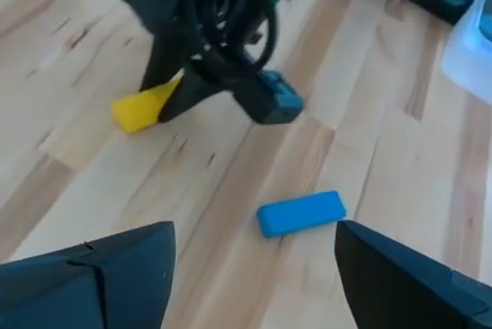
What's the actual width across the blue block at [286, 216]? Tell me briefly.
Close to 2.5 cm.
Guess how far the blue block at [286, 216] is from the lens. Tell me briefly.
That's 32.0 cm.
